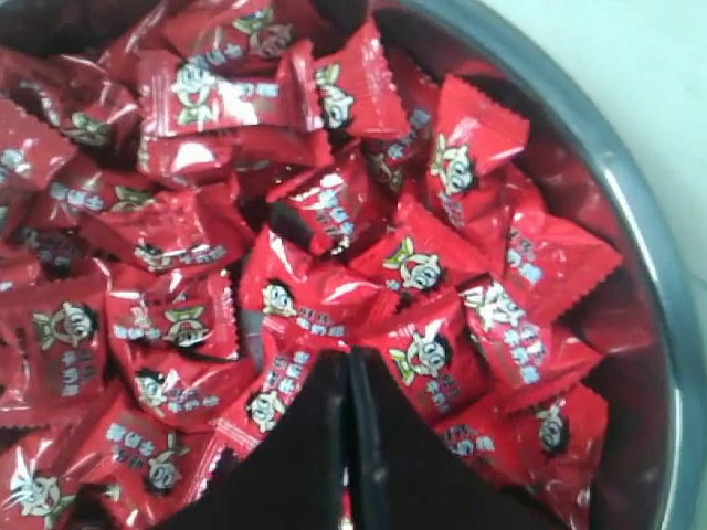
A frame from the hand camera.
Input: Estimate the distance from the camera to the point at (242, 455). Answer in a sentence.
Output: It's about 16.0cm away.
Input: For this image, determine the depth of the point at (643, 440). Tell me briefly.
Output: Estimated at 13.1cm.
Input: what depth is the point at (401, 420) at
Tell me briefly.
Output: 8.6cm, roughly.
Input: How much distance separates the camera from the point at (422, 224)? Tell me briefly.
Output: Close to 14.0cm.
Input: The point at (283, 163) from the point at (318, 155), distance? Tell me briefly.
Output: 1.0cm
